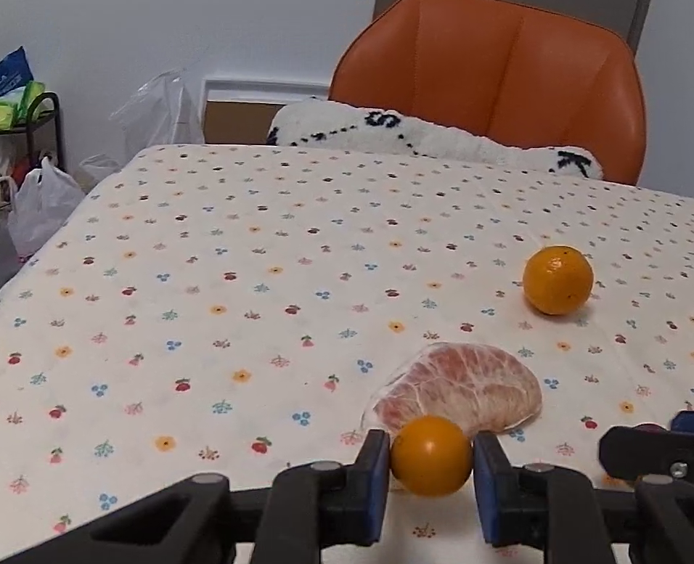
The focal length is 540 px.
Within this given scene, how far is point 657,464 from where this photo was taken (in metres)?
0.142

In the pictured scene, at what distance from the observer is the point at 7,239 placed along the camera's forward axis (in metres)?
1.290

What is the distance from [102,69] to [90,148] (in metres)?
0.276

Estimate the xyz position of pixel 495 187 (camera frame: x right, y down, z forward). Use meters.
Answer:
(0.124, -0.082, 0.444)

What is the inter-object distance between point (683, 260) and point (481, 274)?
0.194m

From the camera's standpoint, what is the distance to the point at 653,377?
24.5 centimetres

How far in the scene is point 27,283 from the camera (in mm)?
268

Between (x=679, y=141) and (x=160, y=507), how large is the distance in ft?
5.419

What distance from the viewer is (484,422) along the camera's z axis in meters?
0.204

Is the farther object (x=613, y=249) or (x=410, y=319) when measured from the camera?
(x=613, y=249)

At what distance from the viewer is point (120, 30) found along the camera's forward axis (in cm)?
146.4

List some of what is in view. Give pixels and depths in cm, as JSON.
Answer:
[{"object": "small orange fruit", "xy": [432, 456], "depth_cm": 14.2}, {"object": "peeled pomelo segment", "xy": [461, 385], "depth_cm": 21.1}, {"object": "flower-print cloth", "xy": [221, 281], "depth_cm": 28.7}, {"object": "white cushion", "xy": [440, 136], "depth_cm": 73.0}, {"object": "larger orange", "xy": [557, 279], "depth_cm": 27.0}, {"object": "orange chair", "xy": [491, 70], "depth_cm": 78.0}]

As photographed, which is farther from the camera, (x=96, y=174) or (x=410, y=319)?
(x=96, y=174)

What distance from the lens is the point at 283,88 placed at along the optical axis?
1.601 m

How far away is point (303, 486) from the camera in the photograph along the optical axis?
9.6 centimetres

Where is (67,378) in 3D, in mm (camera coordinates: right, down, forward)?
(-125, 40, 214)

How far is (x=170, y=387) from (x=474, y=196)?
29.2 cm

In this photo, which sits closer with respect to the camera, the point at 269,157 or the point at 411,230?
the point at 411,230
